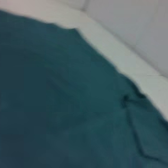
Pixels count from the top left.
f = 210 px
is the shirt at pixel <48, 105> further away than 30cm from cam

Yes.

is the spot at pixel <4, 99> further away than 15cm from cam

Yes.

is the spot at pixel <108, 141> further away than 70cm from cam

No.

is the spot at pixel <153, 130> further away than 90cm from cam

No.

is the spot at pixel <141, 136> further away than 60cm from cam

No.

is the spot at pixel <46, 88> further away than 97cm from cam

No.

